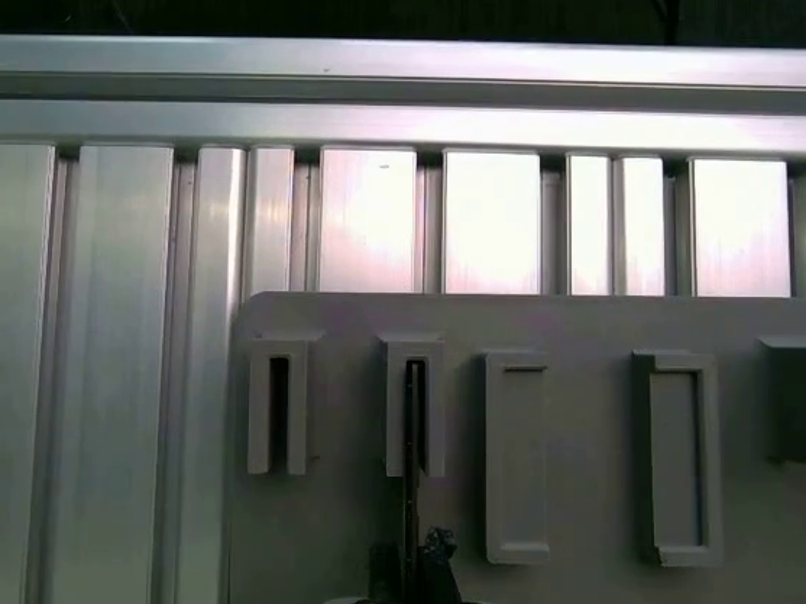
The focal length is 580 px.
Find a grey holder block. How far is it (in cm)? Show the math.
Pixel: (676, 400)
Opposite edges: (674, 352), (681, 565)
Size in the image = √((681 − 674)² + (565 − 352)²) = 213 px
Real size ≈ 6.0 cm
Depth = focal length × real size ÷ size in the image = 580 × 6.0 ÷ 213 = 16.3 cm
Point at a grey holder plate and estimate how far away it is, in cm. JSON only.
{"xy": [605, 451], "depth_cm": 17.2}
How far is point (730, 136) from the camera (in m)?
0.184
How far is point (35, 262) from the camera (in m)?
0.180
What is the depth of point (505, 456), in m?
0.164
